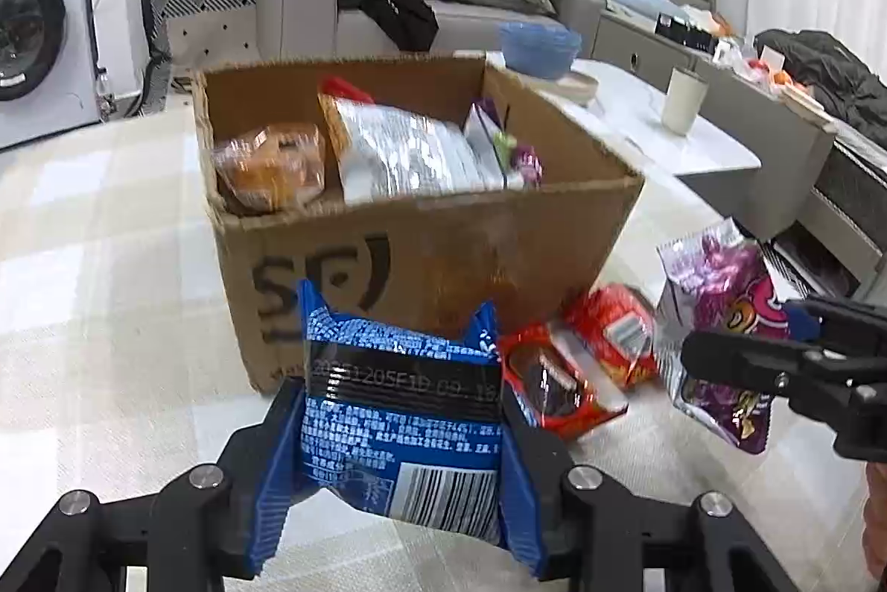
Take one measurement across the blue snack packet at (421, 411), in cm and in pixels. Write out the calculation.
True size: about 4.5 cm
Opposite edges: (304, 410), (499, 412)
Size in the image = sqrt((499 - 304)^2 + (412 - 410)^2) = 195 px
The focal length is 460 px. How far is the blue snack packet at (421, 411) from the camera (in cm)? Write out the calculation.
Distance = focal length * true size / size in the image = 460 * 4.5 / 195 = 10.6 cm
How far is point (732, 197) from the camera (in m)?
1.083
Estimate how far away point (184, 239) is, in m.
0.376
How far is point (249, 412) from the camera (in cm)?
26.4
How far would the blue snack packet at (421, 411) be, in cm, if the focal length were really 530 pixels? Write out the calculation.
Distance = focal length * true size / size in the image = 530 * 4.5 / 195 = 12.2 cm
